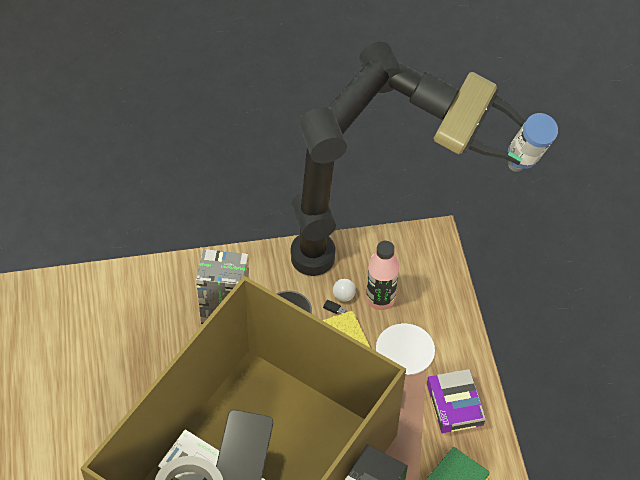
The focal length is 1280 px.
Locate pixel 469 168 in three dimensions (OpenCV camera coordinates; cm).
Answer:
(40.3, -19.3, 346.2)

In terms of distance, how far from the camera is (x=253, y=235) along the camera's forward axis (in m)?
3.322

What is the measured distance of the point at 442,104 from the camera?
2.213 meters

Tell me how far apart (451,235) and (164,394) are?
665 millimetres

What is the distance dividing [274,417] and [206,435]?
0.379 feet

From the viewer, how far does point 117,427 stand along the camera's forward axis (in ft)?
6.126

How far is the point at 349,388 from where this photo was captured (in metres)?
2.076

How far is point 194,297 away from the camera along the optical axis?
226.3 centimetres

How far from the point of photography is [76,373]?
2.170 metres

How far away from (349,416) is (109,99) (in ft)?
5.685

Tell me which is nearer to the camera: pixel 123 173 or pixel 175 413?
pixel 175 413

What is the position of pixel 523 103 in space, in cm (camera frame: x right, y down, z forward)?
(57.1, -38.3, 360.2)

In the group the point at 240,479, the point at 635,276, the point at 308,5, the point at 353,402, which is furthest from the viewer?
the point at 308,5

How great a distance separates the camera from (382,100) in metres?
3.600

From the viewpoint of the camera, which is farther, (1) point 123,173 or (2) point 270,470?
(1) point 123,173

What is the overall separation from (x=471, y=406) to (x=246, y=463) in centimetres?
39.4

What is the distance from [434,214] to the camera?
337.0 centimetres

